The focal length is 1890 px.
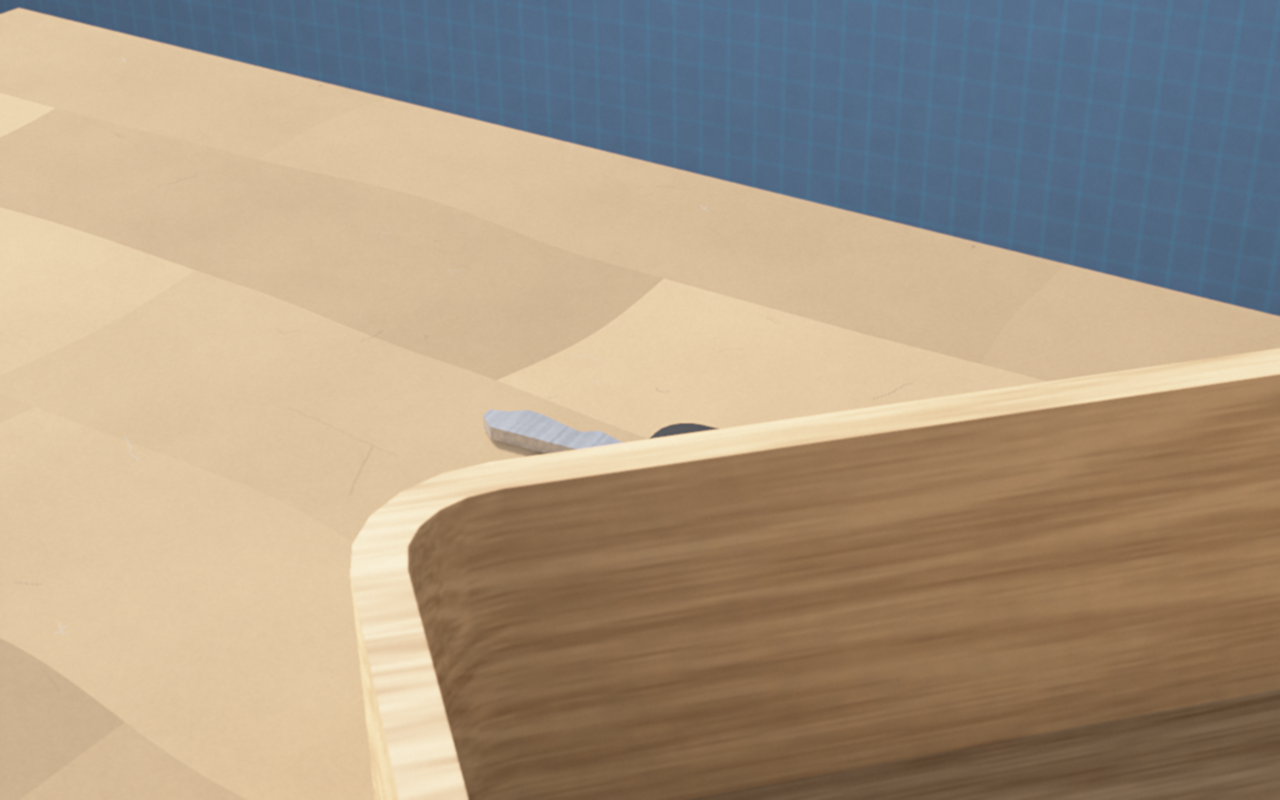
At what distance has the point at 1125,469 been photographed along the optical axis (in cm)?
22.4

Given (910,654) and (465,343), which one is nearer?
(910,654)

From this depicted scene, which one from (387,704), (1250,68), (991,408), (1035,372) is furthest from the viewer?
(1250,68)

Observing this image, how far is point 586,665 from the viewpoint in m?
0.22

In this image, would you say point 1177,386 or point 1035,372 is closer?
point 1177,386

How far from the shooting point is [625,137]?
9.034 feet

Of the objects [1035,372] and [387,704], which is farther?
[1035,372]

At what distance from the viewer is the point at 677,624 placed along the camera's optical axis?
219 millimetres

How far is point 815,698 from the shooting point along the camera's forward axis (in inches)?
9.03

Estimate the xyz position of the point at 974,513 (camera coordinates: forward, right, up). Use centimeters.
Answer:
(22.2, 3.9, -1.3)

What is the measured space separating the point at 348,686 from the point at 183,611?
3.2 centimetres

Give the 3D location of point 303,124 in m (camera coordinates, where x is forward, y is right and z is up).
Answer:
(0.438, -0.078, 0.064)

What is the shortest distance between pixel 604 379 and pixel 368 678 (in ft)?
0.50

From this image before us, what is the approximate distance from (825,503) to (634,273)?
0.517 ft

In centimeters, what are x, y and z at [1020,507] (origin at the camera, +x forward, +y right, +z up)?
(22.3, 4.5, -1.3)

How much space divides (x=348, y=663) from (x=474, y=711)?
51mm

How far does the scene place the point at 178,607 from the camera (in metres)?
0.27

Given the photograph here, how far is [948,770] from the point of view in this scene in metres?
0.24

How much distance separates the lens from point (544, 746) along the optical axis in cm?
22.2

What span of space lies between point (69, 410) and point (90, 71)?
0.571ft

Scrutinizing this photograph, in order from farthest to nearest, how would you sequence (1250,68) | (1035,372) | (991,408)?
(1250,68) → (1035,372) → (991,408)

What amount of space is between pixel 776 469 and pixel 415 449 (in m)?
0.11

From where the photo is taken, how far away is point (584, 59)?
272.8cm
